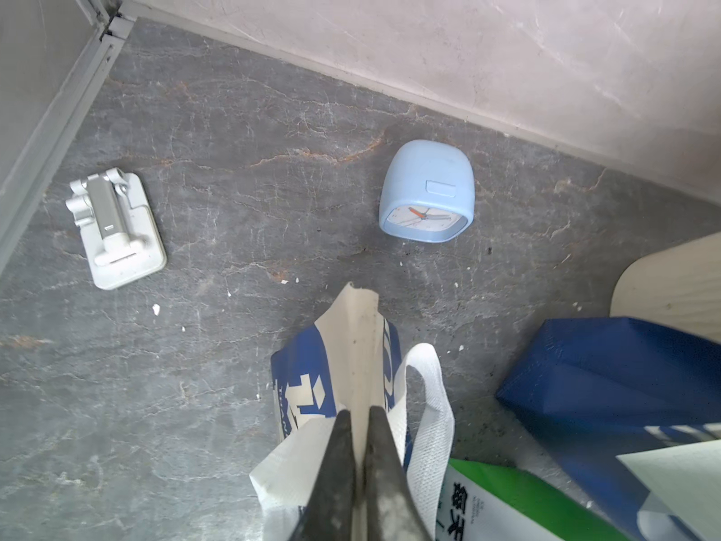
(1) depth of pixel (43, 463)
I need it in millimetres.
Solution: 277 mm.
(2) Estimate, in the real 3D scene, the distance from pixel (43, 463) to pixel (246, 506). I need it in millimetres.
Solution: 183 mm.
(3) Find the depth of pixel (375, 249). I need it in millimetres.
Solution: 366 mm.
(4) Which is closer to the camera if you compare pixel (246, 506) and pixel (567, 286)?
Solution: Pixel (246, 506).
(5) how far away is pixel (375, 249) from pixel (72, 358)
I need it in millimetres.
Solution: 322 mm.
(6) Which has more distance from the camera: pixel (72, 358) or pixel (260, 67)?
Solution: Pixel (260, 67).
(7) I want to know how far pixel (454, 26) is from the camera. I need it in millimetres.
Solution: 349 mm.
